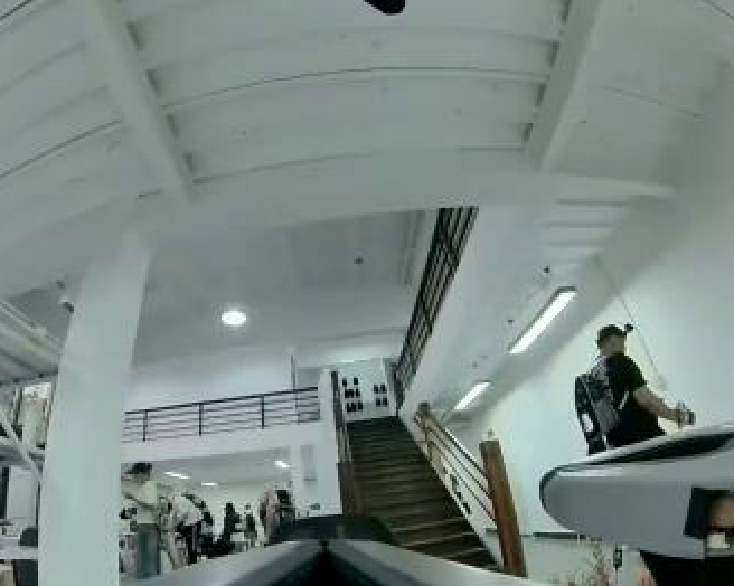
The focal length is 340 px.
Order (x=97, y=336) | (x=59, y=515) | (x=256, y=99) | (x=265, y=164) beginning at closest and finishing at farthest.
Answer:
(x=59, y=515) < (x=97, y=336) < (x=256, y=99) < (x=265, y=164)

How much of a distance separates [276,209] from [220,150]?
1.455ft

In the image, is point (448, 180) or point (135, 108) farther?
point (448, 180)

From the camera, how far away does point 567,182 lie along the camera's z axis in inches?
76.64

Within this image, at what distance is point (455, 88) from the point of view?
5.367 ft

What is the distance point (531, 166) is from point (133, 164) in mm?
2294

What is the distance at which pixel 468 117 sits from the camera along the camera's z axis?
1763mm

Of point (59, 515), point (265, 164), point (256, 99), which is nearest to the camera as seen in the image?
point (59, 515)

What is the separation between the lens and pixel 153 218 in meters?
1.819

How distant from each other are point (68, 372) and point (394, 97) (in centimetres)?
201.0

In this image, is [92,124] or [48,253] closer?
[92,124]

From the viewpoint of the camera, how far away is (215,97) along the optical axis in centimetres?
151.4

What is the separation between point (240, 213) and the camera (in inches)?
71.95

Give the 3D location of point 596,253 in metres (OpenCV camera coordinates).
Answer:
(1.902, -0.393, 2.642)

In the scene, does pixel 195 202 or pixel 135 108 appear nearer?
pixel 135 108

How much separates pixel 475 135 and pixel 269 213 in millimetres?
1200

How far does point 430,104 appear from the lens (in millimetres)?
1692

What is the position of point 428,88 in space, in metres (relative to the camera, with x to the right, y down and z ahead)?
(0.310, -1.018, 1.629)

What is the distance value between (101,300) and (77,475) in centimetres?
86.1

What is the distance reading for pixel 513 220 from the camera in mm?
2011

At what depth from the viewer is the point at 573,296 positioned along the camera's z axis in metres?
3.065

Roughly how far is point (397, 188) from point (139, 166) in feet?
4.766

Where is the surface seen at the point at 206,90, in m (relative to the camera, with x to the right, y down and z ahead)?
(-0.730, -1.009, 1.478)
